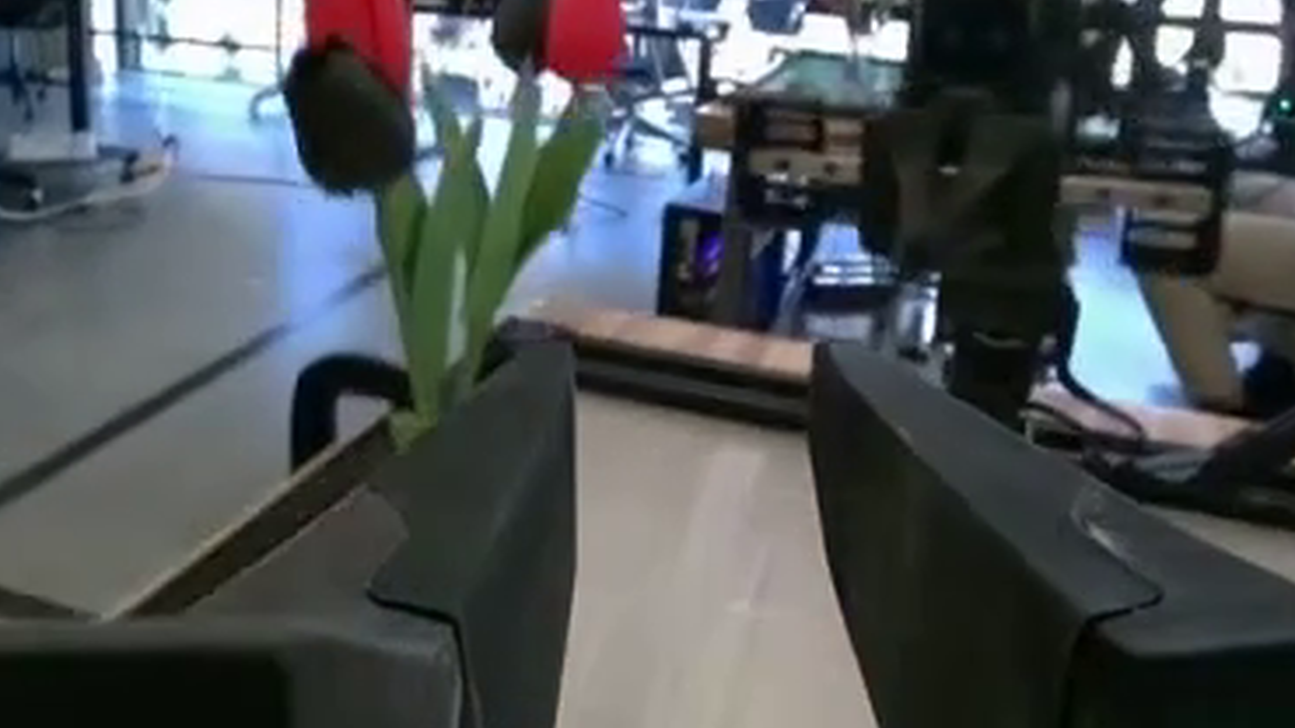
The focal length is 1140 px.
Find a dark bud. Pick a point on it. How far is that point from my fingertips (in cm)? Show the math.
Where the fingertips would meet: pixel (693, 398), depth ~ 11.0 cm
Dark bud: pixel (348, 113), depth ~ 30.4 cm
Forward = object depth - fingertip depth = 30.4 - 11.0 = 19.4 cm
Right of the fingertips ~ -7.4 cm
Down from the fingertips ~ -4.2 cm
Distance = sqrt(forward**2 + right**2 + down**2) = sqrt(19.4**2 + (-7.4)**2 + (-4.2)**2) = 21.2 cm
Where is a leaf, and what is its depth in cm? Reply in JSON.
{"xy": [495, 264], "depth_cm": 43.6}
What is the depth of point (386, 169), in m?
0.316
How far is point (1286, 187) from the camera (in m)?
2.348
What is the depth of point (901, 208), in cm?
41.0
